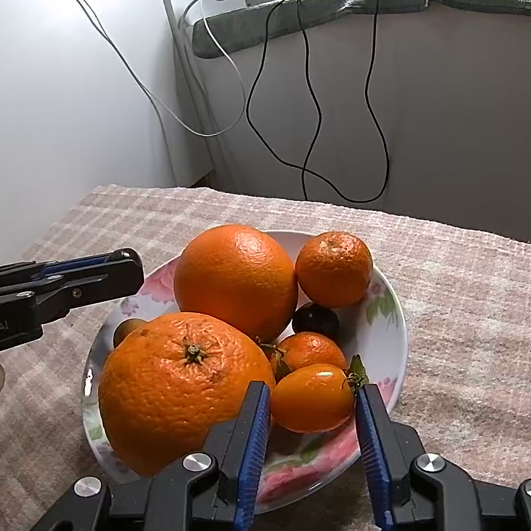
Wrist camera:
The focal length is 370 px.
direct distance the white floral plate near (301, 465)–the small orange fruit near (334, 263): 9.4 centimetres.
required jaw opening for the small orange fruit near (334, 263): 3.8 centimetres.
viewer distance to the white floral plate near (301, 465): 13.7 centimetres.
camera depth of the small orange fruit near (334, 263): 17.3 centimetres.
